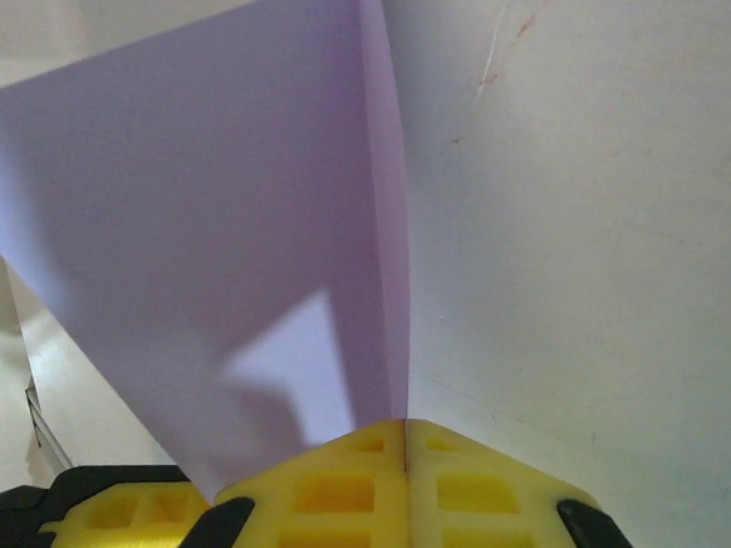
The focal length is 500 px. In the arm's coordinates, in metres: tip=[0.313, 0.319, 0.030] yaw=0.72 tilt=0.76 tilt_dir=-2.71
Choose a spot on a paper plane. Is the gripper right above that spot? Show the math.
Paper plane: at (226, 218)
Going straight down, the gripper lands at: (459, 409)
Offset right in the image ≈ -0.038 m
Offset up in the image ≈ 0.040 m
Image right, in the arm's axes = (cos(yaw), sin(yaw)) = (cos(0.72), sin(0.72)) = (0.752, 0.659)
Image up, in the arm's axes = (-sin(yaw), cos(yaw)) = (-0.659, 0.752)
Move = offset right × image right + offset up × image up = -0.038 × (0.752, 0.659) + 0.040 × (-0.659, 0.752) = (-0.055, 0.005) m
Goal = tip + move = (0.313, 0.319) + (-0.055, 0.005) = (0.258, 0.324) m
Length of the move = √((-0.055)² + 0.005²) = 0.055 m
Lined up (within 0.02 m)? 0.055 ≥ 0.02, so no
